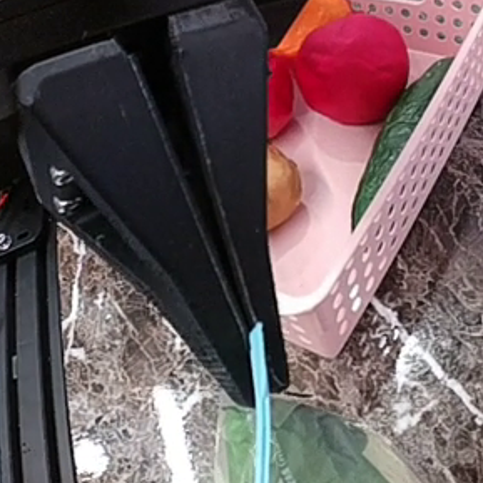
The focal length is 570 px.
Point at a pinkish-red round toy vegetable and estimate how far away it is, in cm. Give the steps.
Position in the image: (351, 66)
Edge pixels: (305, 43), (402, 92)
Span in the image = √((402 - 305)² + (92 - 43)²) = 109 px
Actual span ≈ 7.4 cm
Distance from the camera = focal length · actual span / span in the image = 570 · 7.4 / 109 = 38.7 cm
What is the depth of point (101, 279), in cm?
39.7
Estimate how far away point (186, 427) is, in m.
0.319
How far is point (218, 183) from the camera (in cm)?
10.4
